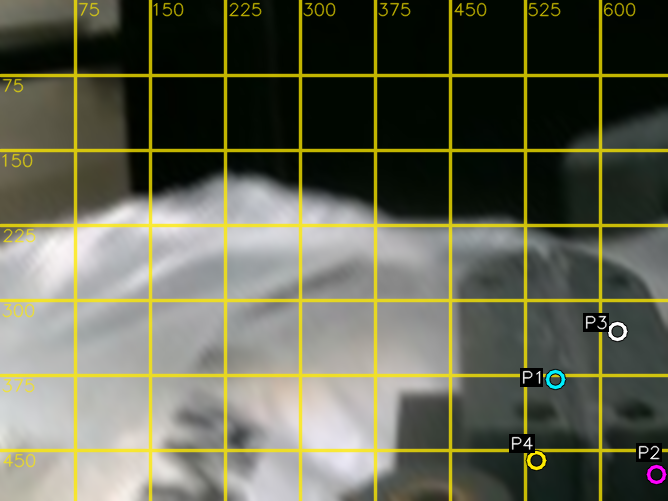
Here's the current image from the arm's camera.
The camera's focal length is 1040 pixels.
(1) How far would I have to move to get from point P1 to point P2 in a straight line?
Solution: About 13 millimetres.
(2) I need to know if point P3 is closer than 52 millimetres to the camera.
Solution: Nope.
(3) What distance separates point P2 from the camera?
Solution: About 77 millimetres.
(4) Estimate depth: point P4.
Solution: About 79 millimetres.
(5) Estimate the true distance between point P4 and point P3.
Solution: About 21 millimetres.
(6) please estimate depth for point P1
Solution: About 86 millimetres.
